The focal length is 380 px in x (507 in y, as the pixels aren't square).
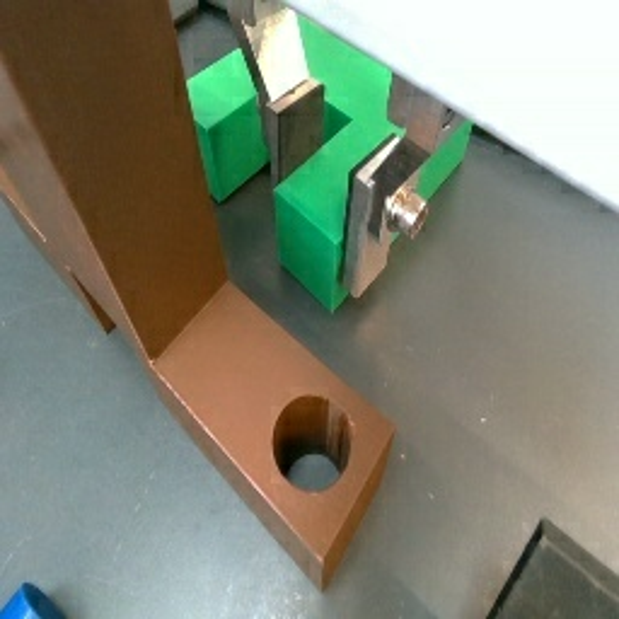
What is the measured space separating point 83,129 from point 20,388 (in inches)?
4.19

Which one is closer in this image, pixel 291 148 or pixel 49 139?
pixel 49 139

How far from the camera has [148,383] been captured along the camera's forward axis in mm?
138

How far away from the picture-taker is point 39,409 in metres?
0.134

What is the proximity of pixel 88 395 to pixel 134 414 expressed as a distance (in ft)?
0.064

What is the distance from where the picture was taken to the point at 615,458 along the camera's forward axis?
0.389ft

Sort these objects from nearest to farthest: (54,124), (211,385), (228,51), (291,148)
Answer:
(54,124) < (211,385) < (291,148) < (228,51)

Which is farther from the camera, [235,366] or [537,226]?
[537,226]

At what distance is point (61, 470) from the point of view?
12.3cm

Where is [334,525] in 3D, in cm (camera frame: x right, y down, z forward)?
(0.7, 3.6, 8.4)

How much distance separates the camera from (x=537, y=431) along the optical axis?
0.405ft

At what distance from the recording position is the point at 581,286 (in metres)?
0.151

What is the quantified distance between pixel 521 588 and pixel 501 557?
3.4 cm

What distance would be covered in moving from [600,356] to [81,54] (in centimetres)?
16.8

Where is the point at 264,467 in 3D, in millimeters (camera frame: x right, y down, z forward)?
(-9, 28, 90)

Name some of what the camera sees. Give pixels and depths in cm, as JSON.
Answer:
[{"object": "brown stepped block", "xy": [172, 267], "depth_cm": 9.7}]

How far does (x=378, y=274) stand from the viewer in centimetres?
15.7

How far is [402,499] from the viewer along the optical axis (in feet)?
0.378
